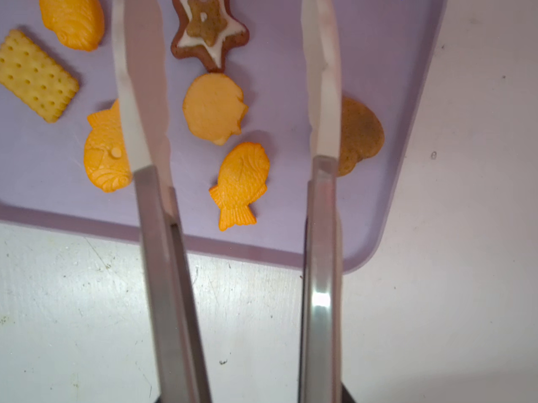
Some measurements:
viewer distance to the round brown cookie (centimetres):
21
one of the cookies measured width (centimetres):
4
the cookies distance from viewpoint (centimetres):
20
